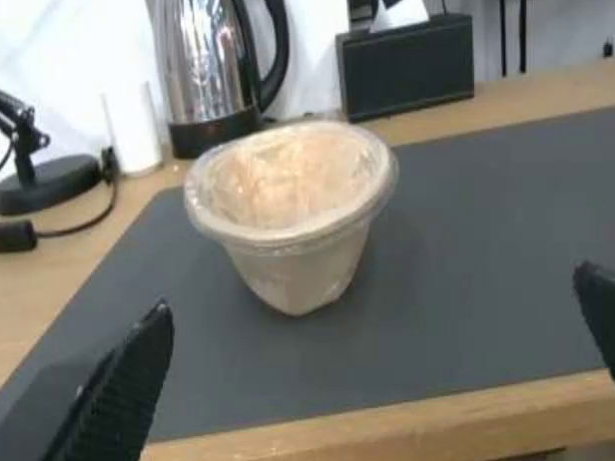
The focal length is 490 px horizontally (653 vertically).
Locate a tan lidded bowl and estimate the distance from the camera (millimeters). 290,208, 404 millimetres
